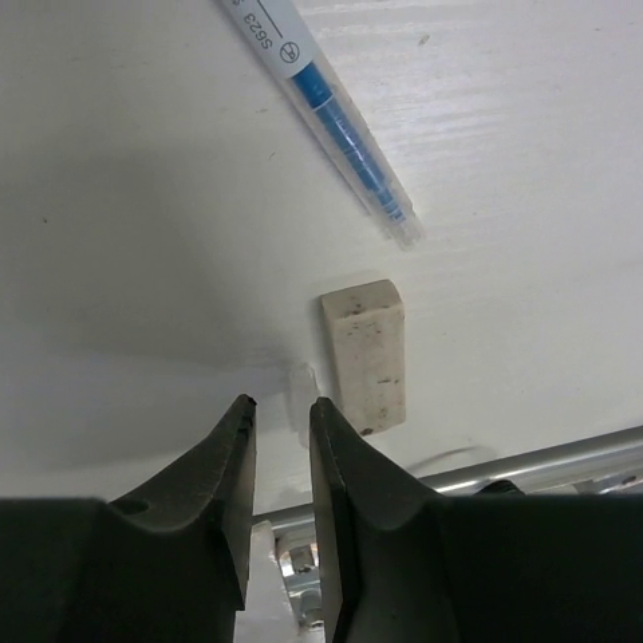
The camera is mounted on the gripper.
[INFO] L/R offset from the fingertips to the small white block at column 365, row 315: right: 0.02m
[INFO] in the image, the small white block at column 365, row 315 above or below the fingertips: above
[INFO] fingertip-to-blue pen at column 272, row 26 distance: 0.09m
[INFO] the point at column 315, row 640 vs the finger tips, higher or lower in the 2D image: lower
